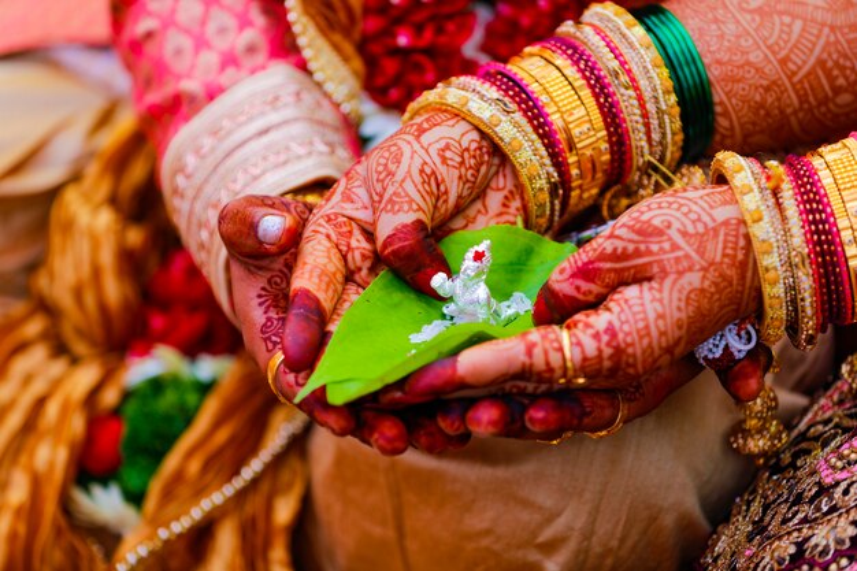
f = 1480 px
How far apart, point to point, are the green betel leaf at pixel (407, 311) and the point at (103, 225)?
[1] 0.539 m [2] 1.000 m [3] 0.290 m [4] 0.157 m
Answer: [3] 0.290 m
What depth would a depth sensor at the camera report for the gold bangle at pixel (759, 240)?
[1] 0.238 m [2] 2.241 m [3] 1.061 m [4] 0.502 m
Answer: [4] 0.502 m
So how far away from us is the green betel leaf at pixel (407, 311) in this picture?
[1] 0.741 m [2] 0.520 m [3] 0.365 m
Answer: [2] 0.520 m
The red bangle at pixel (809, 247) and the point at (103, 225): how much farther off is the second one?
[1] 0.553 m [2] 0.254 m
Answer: [2] 0.254 m
